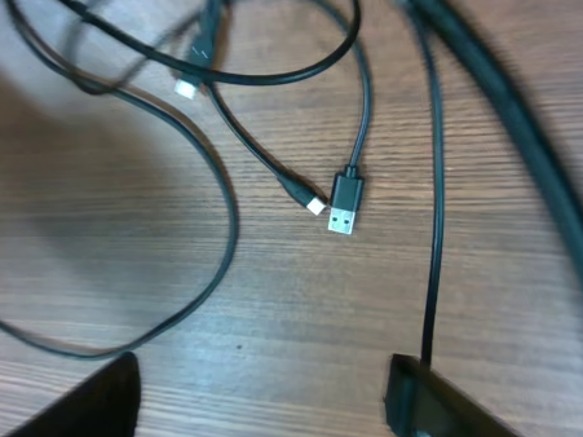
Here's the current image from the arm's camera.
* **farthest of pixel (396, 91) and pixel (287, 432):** Pixel (287, 432)
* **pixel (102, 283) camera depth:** 10.7 inches
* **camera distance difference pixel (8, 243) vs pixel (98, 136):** 1.6 inches
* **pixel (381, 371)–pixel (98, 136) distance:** 8.5 inches
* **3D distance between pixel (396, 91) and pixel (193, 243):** 5.5 inches
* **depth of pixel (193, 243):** 9.7 inches
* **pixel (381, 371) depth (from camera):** 9.7 inches
